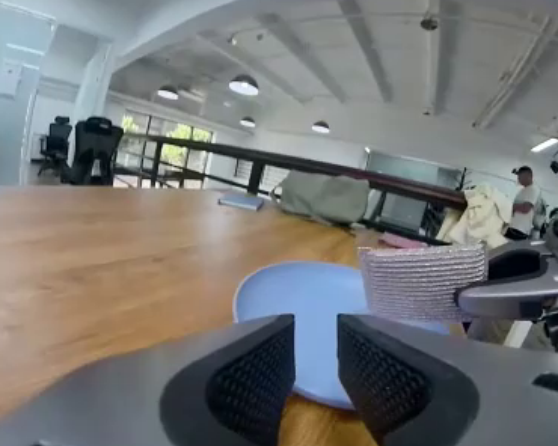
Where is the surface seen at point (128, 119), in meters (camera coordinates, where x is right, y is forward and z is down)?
(-3.682, 4.793, -2.356)

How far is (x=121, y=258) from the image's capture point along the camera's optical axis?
31.8 centimetres

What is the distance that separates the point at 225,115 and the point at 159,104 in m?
1.767

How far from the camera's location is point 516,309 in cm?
11.6

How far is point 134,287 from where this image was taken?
264mm

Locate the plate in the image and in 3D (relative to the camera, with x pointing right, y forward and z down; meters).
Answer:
(291, 308), at (0.014, 0.272, 0.105)

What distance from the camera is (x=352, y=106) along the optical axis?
17.250 ft

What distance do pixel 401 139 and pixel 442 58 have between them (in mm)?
2396

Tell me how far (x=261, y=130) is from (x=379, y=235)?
20.988ft

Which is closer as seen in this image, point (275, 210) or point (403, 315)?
point (403, 315)

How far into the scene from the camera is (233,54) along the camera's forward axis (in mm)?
4090

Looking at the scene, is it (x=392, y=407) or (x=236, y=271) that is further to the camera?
(x=236, y=271)

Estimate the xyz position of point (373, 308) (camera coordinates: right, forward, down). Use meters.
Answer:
(0.096, 0.220, 0.092)

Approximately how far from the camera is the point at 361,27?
2.801 meters

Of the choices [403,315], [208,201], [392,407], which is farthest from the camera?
[208,201]

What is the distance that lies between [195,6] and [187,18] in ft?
0.460

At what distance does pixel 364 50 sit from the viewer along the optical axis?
3.231 m

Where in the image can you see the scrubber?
(424, 279)

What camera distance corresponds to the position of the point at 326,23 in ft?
9.668
